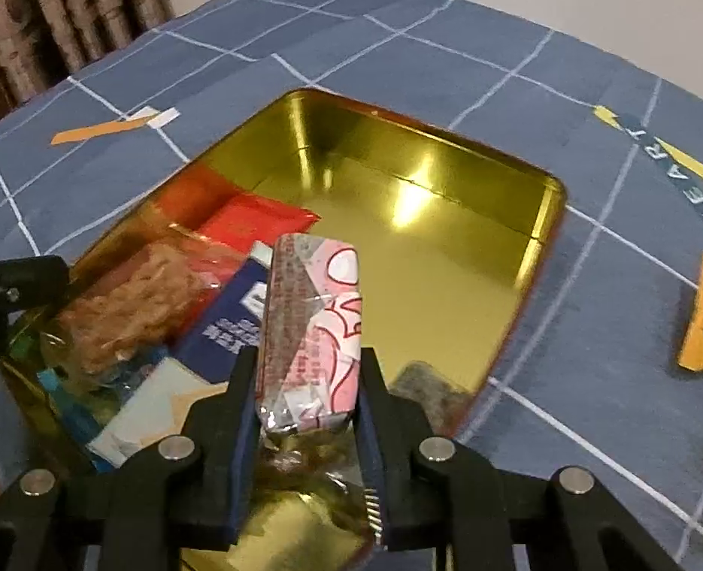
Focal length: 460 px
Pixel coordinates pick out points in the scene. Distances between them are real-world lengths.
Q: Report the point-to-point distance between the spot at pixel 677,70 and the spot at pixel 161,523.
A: 0.503m.
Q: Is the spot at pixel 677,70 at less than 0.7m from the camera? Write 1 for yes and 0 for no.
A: 1
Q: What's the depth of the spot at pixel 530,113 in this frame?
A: 0.318m.
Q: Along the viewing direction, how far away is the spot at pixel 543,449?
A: 0.182m.
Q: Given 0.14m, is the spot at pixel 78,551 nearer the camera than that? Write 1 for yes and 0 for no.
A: 1
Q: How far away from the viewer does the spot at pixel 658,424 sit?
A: 0.181m.
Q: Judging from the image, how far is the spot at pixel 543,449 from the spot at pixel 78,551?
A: 0.180m.
